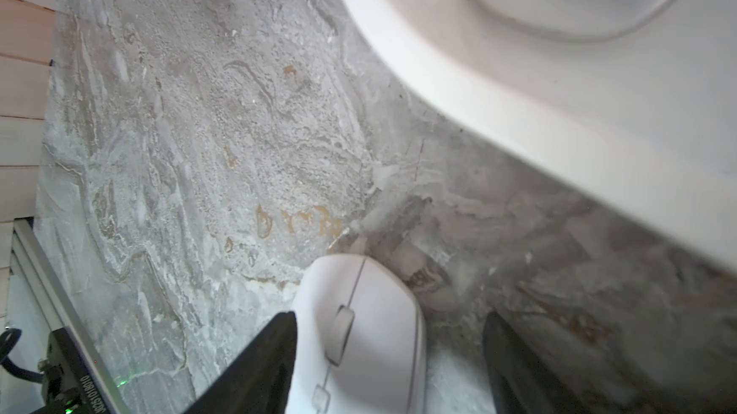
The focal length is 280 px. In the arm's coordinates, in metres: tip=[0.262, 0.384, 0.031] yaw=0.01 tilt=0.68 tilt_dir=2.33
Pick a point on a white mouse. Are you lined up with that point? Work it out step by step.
White mouse: at (359, 370)
Where the gripper would land if lowered straight down: (391, 326)
Error right in the picture ≈ -0.007 m
Error up in the picture ≈ -0.012 m
Picture right, in the arm's axes = (cos(yaw), sin(yaw)) = (cos(0.01), sin(0.01)) = (1.000, 0.010)
Picture up, in the arm's axes = (-sin(yaw), cos(yaw)) = (-0.010, 1.000)
Move = error right × picture right + error up × picture up = -0.007 × (1.000, 0.010) + (-0.012) × (-0.010, 1.000) = (-0.007, -0.012) m
Target = tip + move = (0.262, 0.384) + (-0.007, -0.012) = (0.255, 0.372) m
Distance to move = √((-0.007)² + (-0.012)²) = 0.014 m
Lined up (within 0.02 m)? 0.014 < 0.02, so yes
